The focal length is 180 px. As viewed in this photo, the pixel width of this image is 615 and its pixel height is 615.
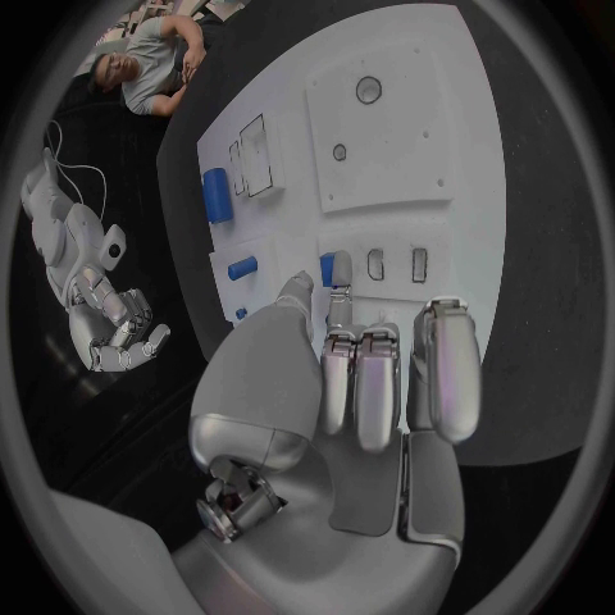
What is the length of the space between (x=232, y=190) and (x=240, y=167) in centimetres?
3.7

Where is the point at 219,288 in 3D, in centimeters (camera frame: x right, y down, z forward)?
(-14.8, -2.3, 26.4)

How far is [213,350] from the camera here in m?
0.406

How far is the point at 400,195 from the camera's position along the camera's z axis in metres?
0.112

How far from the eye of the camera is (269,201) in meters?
0.182

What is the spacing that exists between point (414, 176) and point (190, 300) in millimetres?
487

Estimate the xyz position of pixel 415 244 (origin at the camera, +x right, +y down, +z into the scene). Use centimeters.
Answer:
(8.0, -3.9, 11.8)

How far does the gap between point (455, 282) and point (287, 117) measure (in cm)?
20.0

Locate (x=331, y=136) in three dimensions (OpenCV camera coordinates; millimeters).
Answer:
(17, -115, 122)

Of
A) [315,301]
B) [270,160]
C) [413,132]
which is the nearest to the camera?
[413,132]

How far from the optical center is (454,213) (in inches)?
3.94

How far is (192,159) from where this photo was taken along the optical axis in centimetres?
23.9

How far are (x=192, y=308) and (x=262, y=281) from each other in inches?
12.35

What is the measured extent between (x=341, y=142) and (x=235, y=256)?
0.170 meters

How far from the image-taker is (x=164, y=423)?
26.02 inches

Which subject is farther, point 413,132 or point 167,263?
point 167,263

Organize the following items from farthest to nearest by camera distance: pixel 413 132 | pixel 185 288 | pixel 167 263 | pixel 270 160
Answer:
1. pixel 167 263
2. pixel 185 288
3. pixel 270 160
4. pixel 413 132

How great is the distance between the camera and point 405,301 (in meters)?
0.143

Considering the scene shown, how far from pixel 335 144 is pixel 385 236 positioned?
0.075 m

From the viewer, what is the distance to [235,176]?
0.596ft

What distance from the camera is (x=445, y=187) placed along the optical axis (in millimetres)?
93

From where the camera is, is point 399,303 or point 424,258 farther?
point 399,303

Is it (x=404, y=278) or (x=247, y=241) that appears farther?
(x=247, y=241)
